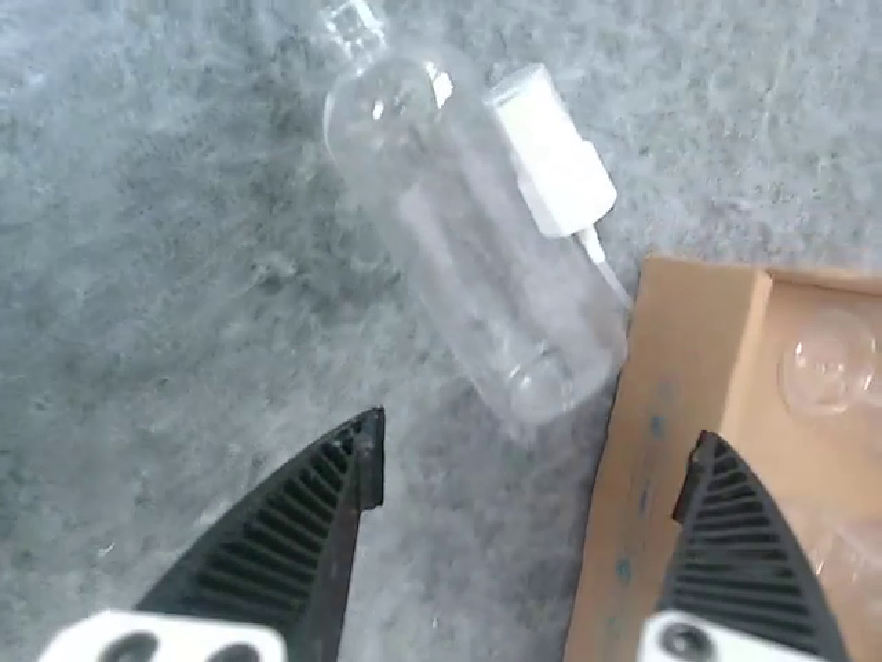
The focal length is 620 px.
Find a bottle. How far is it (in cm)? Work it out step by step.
Pixel: (528, 317)
Opposite edges: (387, 244), (513, 166)
Size in the image = sqrt((513 - 387)^2 + (244 - 166)^2) = 148 px
Actual size: about 4.6 cm
Distance from the camera = focal length * actual size / size in the image = 620 * 4.6 / 148 = 19.3 cm
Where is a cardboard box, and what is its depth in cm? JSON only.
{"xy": [711, 327], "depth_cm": 16.3}
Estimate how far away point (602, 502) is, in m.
0.203
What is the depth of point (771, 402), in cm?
21.8
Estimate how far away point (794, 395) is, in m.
0.220
